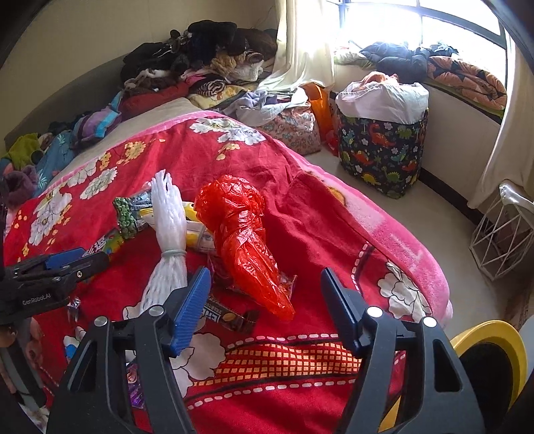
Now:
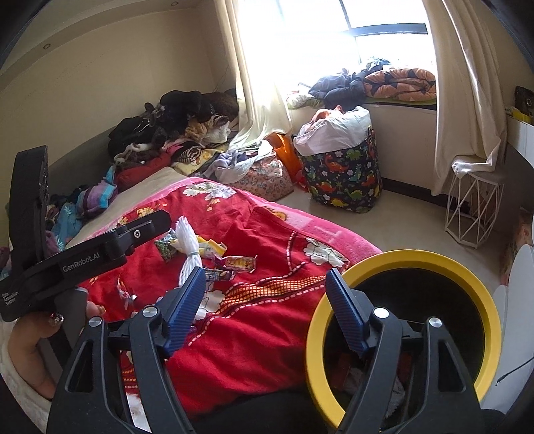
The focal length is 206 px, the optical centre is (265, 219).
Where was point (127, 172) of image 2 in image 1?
[135, 98]
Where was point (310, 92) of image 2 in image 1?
[362, 52]
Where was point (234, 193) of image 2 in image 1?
[262, 139]
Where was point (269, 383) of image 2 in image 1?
out of view
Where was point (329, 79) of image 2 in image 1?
[388, 46]
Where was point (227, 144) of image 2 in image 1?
[256, 84]
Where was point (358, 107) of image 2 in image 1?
[417, 84]
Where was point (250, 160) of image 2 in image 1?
[280, 106]
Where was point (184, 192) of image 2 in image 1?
[192, 126]
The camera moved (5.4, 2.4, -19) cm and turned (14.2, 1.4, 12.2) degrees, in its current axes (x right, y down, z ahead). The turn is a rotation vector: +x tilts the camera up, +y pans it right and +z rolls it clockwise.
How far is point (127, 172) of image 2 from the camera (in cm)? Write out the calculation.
Match in image 1: (135, 98)
Lens distortion: too large to triangulate
Depth: about 130.7 cm
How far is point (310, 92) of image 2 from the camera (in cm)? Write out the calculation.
Match in image 1: (362, 52)
Lens distortion: too large to triangulate
Depth: about 147.9 cm
